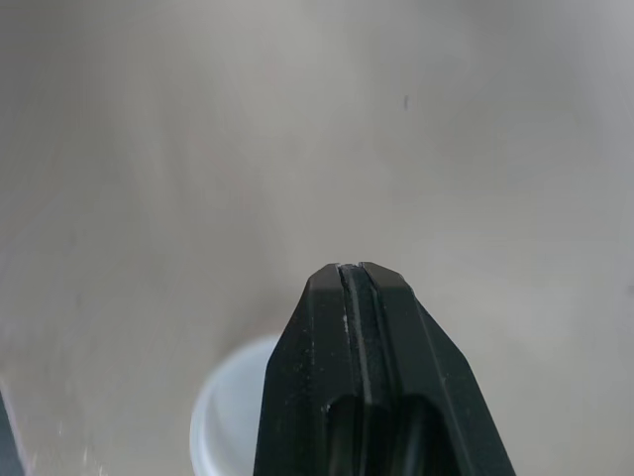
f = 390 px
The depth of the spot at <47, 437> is 140 mm.
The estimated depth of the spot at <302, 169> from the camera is 147 mm.
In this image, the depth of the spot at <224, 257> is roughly 144 mm.
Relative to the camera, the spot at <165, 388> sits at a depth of 140 mm.
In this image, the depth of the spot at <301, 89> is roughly 149 mm.
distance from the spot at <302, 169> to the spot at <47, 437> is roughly 136 mm
